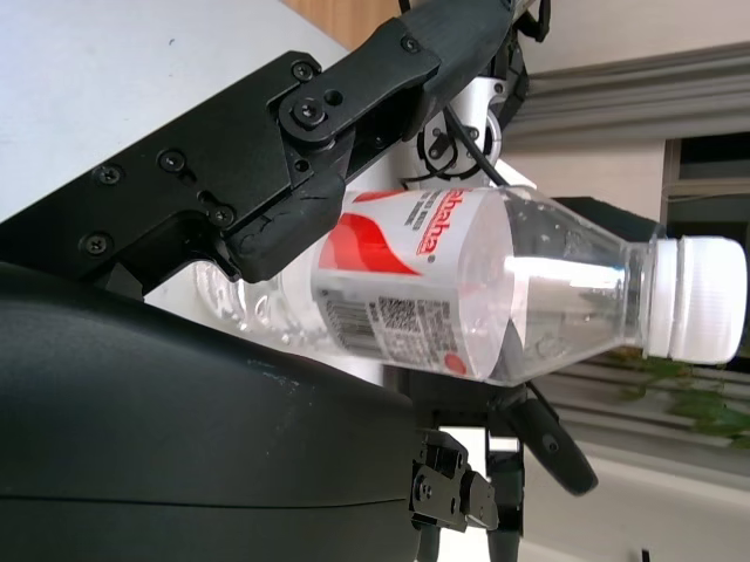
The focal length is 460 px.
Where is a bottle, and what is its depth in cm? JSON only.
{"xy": [490, 286], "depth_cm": 13.8}
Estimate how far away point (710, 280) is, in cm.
11.7
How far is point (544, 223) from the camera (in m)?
0.14
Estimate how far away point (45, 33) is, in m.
0.14
